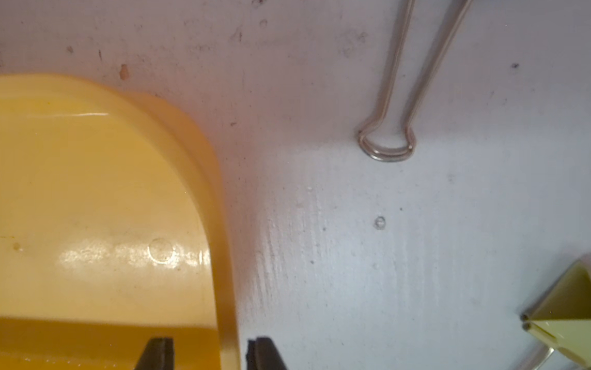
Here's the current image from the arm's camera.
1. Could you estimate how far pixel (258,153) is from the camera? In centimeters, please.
Pixel (258,153) sits about 15.3 cm away.
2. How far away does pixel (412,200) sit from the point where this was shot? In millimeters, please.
163 mm, roughly.
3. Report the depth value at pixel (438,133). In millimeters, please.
About 154 mm from the camera.
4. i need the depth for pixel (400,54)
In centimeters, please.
The camera is 14.1 cm from pixel (400,54).
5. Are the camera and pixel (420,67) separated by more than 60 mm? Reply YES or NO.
YES
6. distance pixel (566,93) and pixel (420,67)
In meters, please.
About 0.052 m apart.
